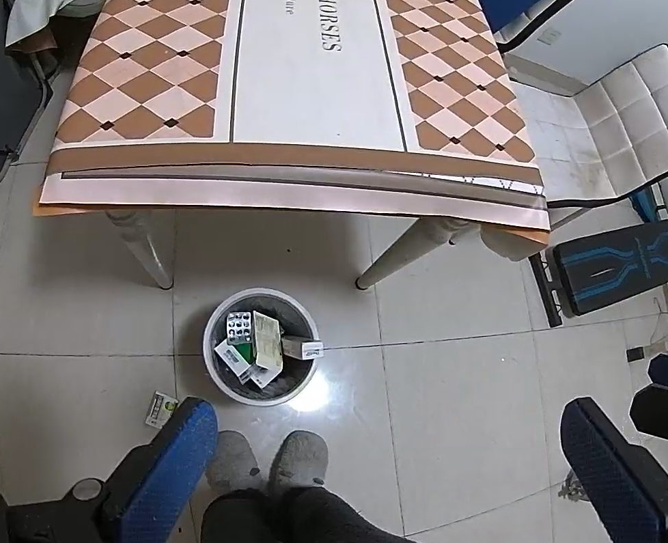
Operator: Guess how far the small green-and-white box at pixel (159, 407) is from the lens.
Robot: 98.5 cm.
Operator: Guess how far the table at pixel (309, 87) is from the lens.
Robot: 51.4 cm.
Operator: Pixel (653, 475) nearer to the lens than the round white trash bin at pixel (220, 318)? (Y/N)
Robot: Y.
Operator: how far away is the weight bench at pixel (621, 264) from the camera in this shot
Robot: 138.6 cm.
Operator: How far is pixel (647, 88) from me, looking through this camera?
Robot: 92.2 cm.
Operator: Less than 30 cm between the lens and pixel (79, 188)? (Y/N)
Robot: N.
